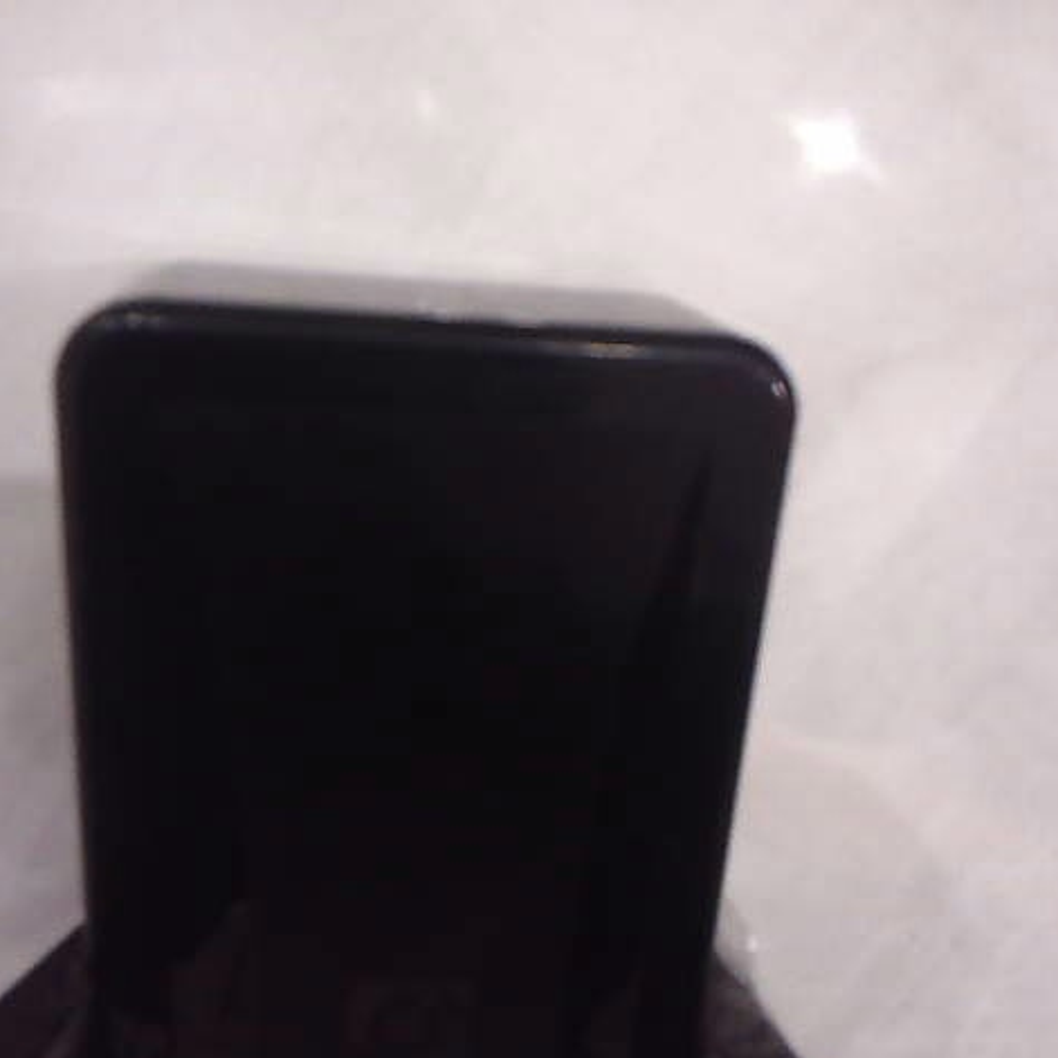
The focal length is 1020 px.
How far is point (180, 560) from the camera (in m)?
0.081
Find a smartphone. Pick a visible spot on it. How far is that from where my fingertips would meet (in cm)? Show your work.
Where the fingertips would meet: pixel (410, 950), depth ≈ 11.1 cm
Smartphone: pixel (421, 573), depth ≈ 8.2 cm
Ahead = object depth - fingertip depth = 8.2 - 11.1 = -2.9 cm
Right of the fingertips ≈ 0.3 cm
Down from the fingertips ≈ -4.2 cm
Total distance = sqrt(ahead^2 + right^2 + down^2) = sqrt((-2.9)^2 + 0.3^2 + (-4.2)^2) = 5.1 cm
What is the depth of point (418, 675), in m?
0.084
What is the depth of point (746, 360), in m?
0.079
